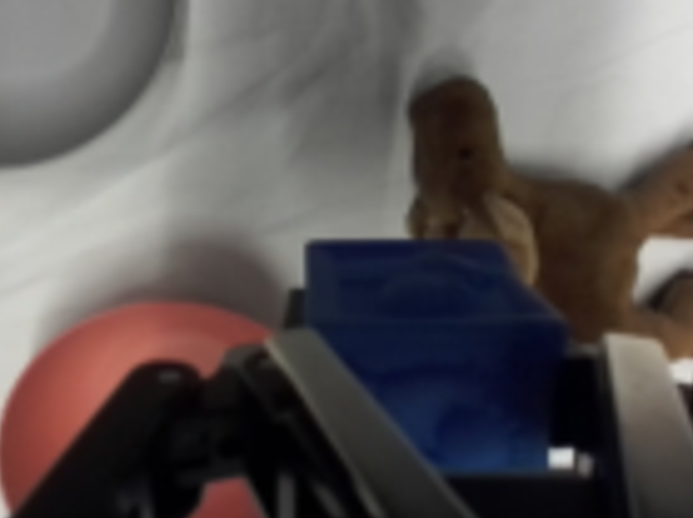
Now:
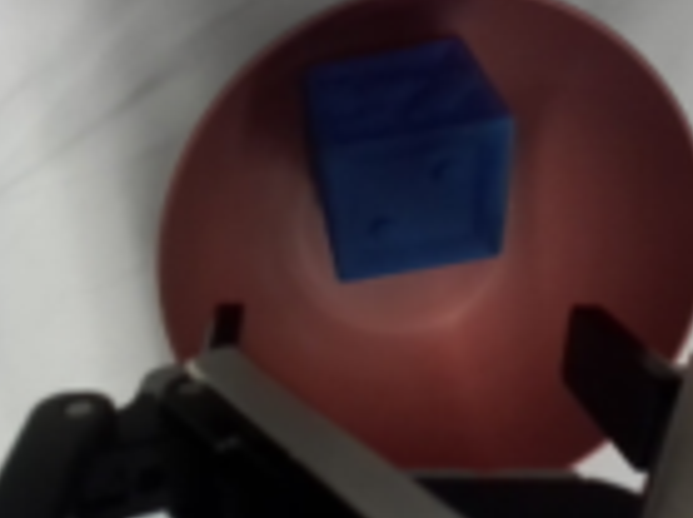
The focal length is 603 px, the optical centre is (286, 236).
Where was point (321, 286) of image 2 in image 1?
hidden
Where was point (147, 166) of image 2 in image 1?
[20, 331]
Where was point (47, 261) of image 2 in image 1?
out of view
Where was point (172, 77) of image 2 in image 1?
[48, 279]
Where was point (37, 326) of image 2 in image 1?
out of view
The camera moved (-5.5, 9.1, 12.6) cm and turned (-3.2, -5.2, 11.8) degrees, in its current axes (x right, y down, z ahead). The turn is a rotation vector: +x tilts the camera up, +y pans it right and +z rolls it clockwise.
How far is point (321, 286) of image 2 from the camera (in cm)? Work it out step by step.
Same point in image 1: hidden, so can't triangulate
Depth ≈ 24.8 cm
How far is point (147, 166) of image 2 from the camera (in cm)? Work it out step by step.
Same point in image 1: (20, 331)
Lens distortion: small
Without the rotation = (20, 331) rotated by (3.2, 5.2, -11.8) degrees = (105, 339)
Shift in y = 339 - 166 = 173 px
Pixels from centre = 339 - 236 = 103 px
Depth = (focal length * move down - pixels from centre * move ahead) / shift = (603 * 9.1 - 103 * 12.6) / 173 = (5487.3 - 1297.8) / 173 = 4189.5 / 173 = 24.2 cm
